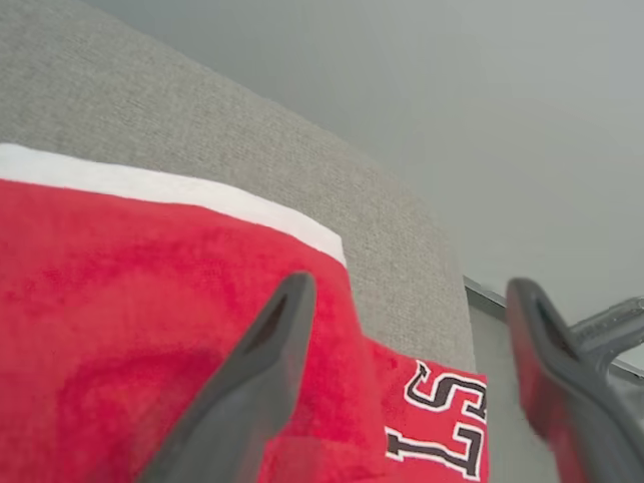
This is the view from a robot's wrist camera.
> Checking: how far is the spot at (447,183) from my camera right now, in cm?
66.9 centimetres
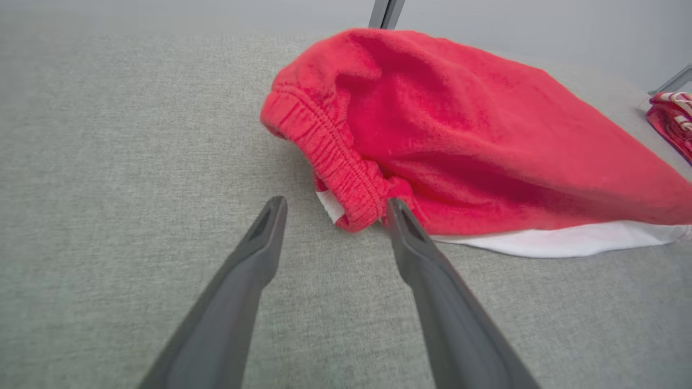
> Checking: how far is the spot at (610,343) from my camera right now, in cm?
14.5 centimetres
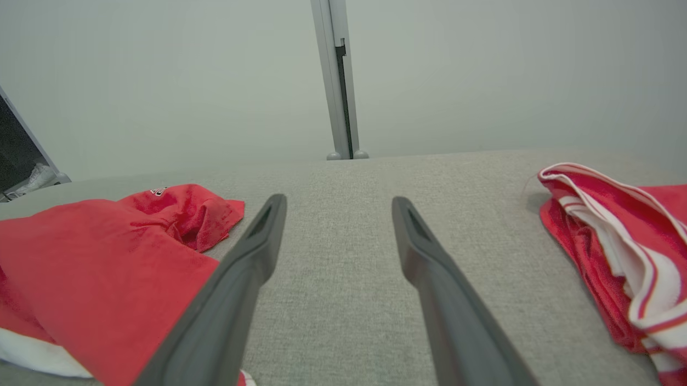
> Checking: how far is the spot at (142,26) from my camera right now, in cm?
57.3 centimetres
